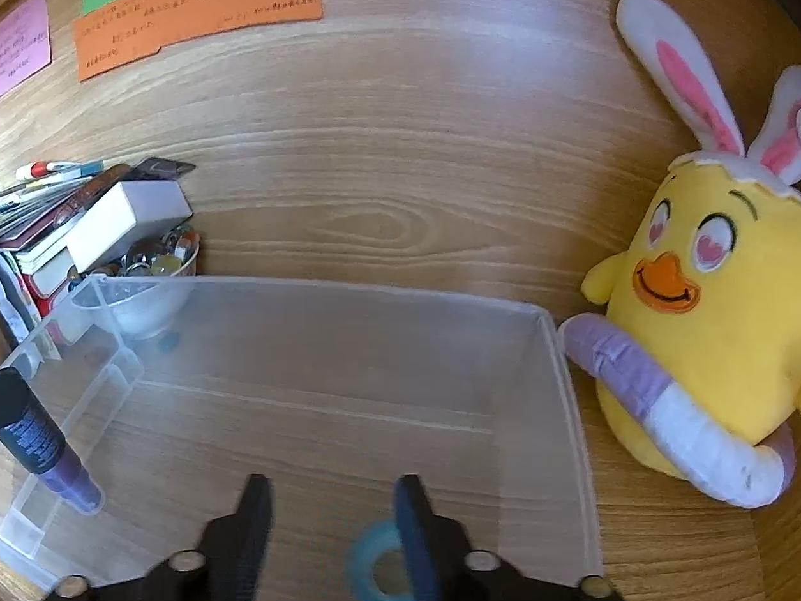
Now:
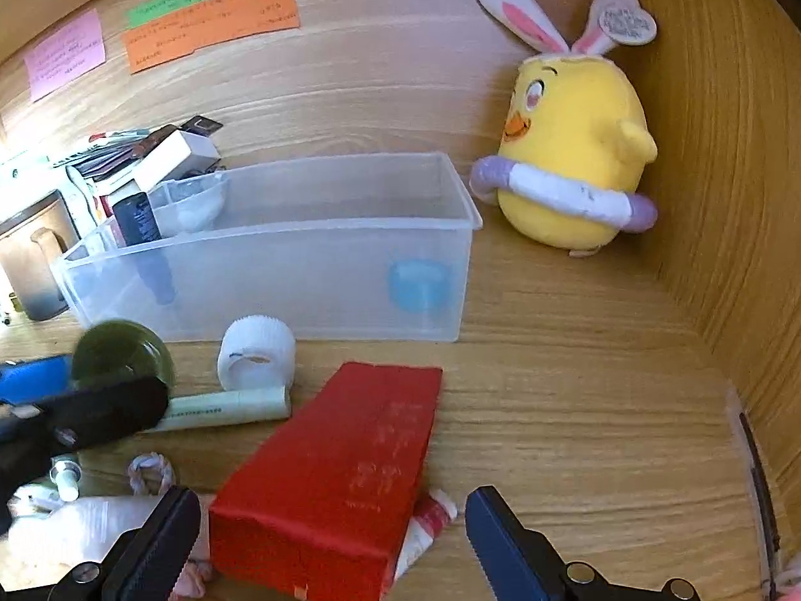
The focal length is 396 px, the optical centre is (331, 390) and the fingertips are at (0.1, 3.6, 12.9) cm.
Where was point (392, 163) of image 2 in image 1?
[459, 318]
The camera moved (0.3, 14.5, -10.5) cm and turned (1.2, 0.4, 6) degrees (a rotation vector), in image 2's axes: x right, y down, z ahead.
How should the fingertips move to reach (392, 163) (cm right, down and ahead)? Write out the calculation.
Match in image 1: (459, 318)
Lens distortion: too large to triangulate
Depth by eye ~ 27.4 cm
Right of the camera ~ 4.9 cm
Down from the camera ~ -18.0 cm
From the fingertips = (right, down, depth) - fingertips = (4.9, -18.0, 27.4) - (0.1, 3.6, 12.9) = (4.8, -21.6, 14.5) cm
Between the fingers? no
